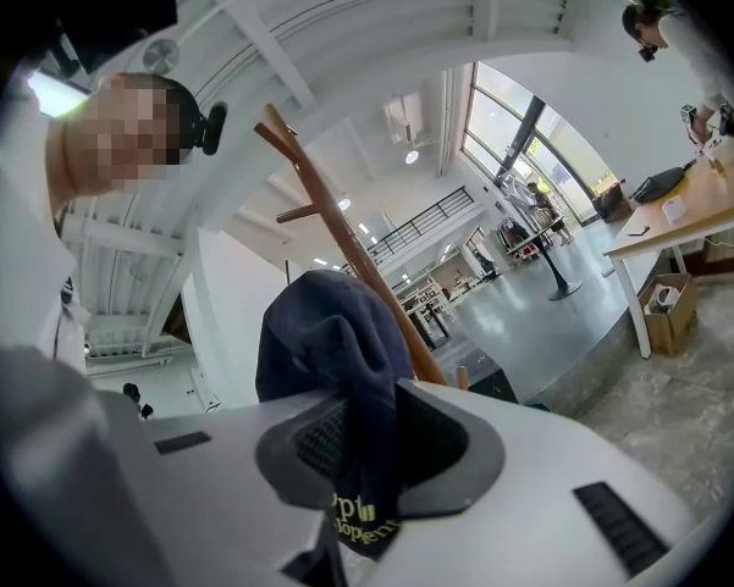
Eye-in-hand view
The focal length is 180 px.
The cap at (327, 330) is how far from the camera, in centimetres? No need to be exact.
10 cm

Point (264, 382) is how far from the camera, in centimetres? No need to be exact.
11 cm

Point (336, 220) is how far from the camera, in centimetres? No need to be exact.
27 cm

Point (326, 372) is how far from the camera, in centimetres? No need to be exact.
10 cm

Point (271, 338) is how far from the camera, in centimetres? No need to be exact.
11 cm

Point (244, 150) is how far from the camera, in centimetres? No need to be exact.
119 cm

